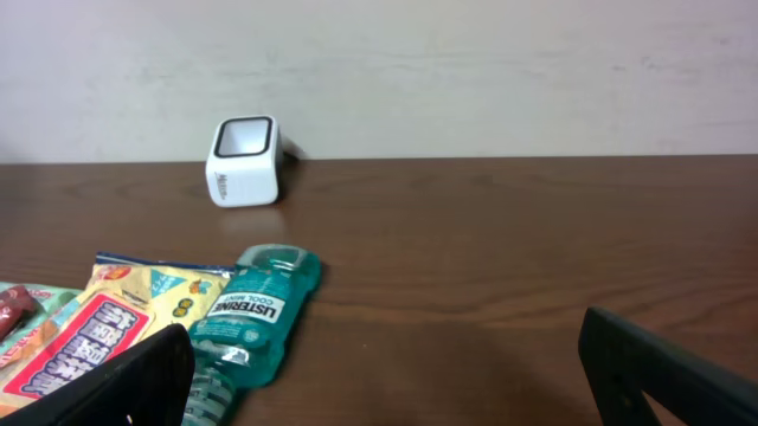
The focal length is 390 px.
Q1. How far must the end effector move forward until its tips are level with the snack bag seen at (135,299)? In cm, please.
A1. Measured along the approach axis, the fingertips are short of the snack bag seen at (135,299) by 17.1 cm.

Q2. How far across, left or right, is the bottle seen at (238,337) from the jaws? In cm, please.
A2. The sideways correction needed to align the end effector with the bottle seen at (238,337) is 9.4 cm to the left.

Q3. Left or right of the gripper: the snack bag seen at (135,299)?
A3. Compared with the jaws, the snack bag seen at (135,299) is off to the left.

Q4. fingertips to the bottle seen at (238,337), forward component along the approach axis only? In cm, please.
A4. Moving straight along its axis, the tool tip reaches the level of the bottle seen at (238,337) after 13.0 cm.

